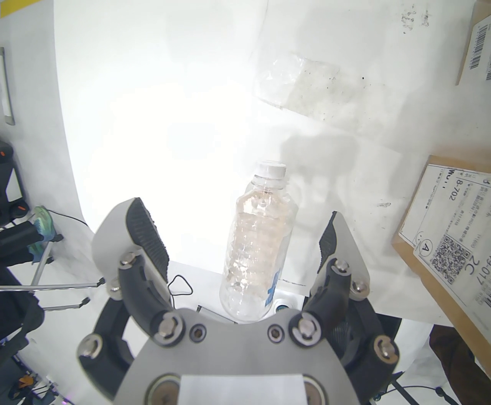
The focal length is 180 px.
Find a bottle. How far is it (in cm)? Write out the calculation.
Position in the image: (261, 246)
Opposite edges: (229, 234), (287, 249)
Span in the image = sqrt((287 - 229)^2 + (249 - 234)^2) = 60 px
Physical span: about 6.4 cm
Distance from the camera = focal length * physical span / span in the image = 180 * 6.4 / 60 = 19.2 cm
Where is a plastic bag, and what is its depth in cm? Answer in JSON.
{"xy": [297, 86], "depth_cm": 17.1}
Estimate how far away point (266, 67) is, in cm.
17.1
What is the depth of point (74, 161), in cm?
27.0
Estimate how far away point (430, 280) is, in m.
0.14
